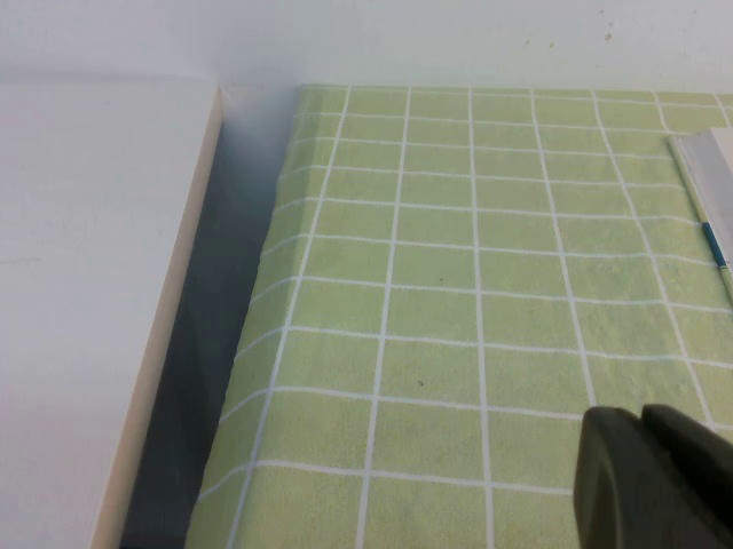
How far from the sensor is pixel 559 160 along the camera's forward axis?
504 mm

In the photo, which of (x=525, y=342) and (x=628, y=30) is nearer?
(x=525, y=342)

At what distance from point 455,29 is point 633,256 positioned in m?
0.261

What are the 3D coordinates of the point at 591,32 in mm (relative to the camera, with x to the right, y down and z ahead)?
(187, -206, 568)

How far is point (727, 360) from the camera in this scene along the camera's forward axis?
34.8 centimetres

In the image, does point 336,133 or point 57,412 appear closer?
point 57,412

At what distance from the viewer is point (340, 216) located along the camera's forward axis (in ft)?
1.459

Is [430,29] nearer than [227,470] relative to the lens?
No

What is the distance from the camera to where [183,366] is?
28.98 inches

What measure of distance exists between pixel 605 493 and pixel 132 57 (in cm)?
58.5

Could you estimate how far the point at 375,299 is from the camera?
38.1cm

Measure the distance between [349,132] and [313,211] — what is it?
0.370 feet

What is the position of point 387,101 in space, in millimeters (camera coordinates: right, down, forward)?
(21, -154, 579)

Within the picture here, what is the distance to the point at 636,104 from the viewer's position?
1.895 ft

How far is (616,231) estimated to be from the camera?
434 millimetres

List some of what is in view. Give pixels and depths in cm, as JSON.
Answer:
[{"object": "white panel", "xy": [93, 287], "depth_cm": 39.1}]

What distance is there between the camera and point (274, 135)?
25.00 inches

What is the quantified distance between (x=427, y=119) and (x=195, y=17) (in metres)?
0.206
